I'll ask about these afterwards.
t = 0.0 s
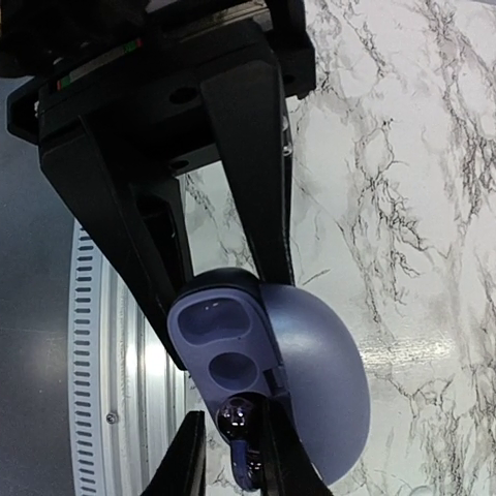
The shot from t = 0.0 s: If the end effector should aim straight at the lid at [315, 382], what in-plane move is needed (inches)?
It needs 0.7 inches to the right and 1.3 inches up.
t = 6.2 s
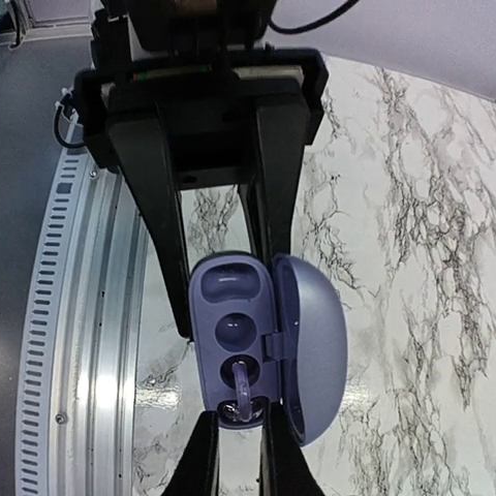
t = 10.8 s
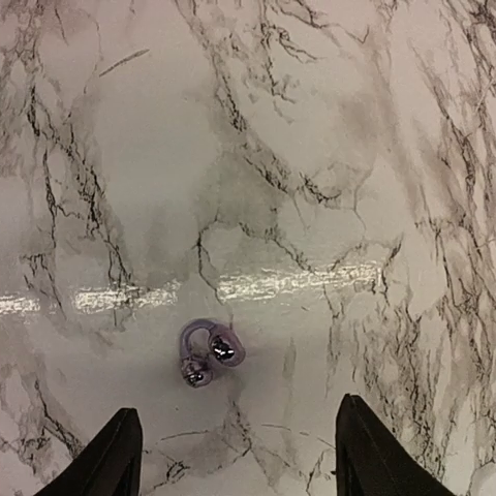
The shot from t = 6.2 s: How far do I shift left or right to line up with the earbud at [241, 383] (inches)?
Should be 0.2 inches to the right.
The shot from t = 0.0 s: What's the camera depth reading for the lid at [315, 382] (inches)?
Maybe 2.6 inches.
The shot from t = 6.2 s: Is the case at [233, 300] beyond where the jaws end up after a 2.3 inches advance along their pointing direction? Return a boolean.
false
